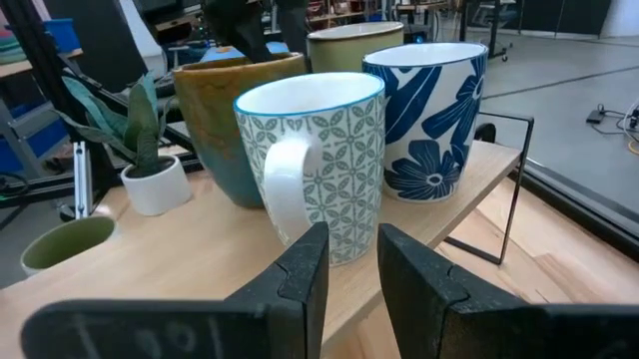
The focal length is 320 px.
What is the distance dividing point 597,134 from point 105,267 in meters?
3.680

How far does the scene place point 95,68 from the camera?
3.686 m

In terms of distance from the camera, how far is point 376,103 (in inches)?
6.95

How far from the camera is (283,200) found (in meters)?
0.149

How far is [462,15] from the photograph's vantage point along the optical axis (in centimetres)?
529.5

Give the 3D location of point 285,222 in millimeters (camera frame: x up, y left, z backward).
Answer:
(-20, 18, -156)

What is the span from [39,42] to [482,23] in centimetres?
649.8

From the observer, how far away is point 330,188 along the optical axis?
0.179 metres

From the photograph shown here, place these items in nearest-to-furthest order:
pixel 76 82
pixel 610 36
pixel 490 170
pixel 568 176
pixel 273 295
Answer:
pixel 273 295 < pixel 490 170 < pixel 76 82 < pixel 568 176 < pixel 610 36

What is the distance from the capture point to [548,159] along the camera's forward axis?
8.371 feet

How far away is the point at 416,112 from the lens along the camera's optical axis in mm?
224

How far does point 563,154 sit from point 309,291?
3.216 metres

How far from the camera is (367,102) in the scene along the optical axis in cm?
16.9

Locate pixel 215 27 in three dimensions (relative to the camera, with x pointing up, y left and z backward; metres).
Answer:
(0.123, 0.084, -0.256)

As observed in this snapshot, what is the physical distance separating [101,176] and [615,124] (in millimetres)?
3924

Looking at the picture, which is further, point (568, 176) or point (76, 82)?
point (568, 176)

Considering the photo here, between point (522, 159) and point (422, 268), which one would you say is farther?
point (522, 159)

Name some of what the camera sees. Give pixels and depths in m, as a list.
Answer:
- shelf [209,239]: 0.259 m
- cream mug [348,45]: 0.299 m
